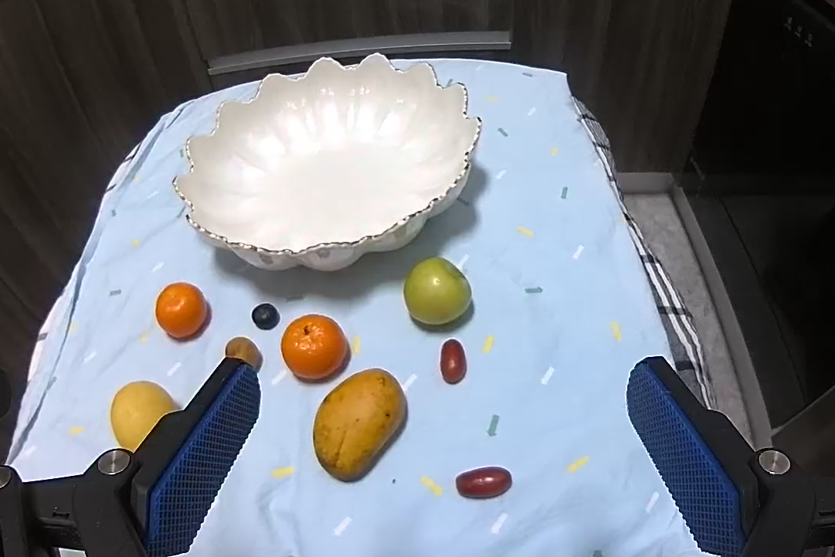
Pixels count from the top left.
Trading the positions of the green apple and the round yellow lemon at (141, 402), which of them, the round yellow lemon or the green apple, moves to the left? the green apple
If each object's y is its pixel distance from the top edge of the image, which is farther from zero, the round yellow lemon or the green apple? the round yellow lemon
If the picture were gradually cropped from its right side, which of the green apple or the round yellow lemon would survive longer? the round yellow lemon
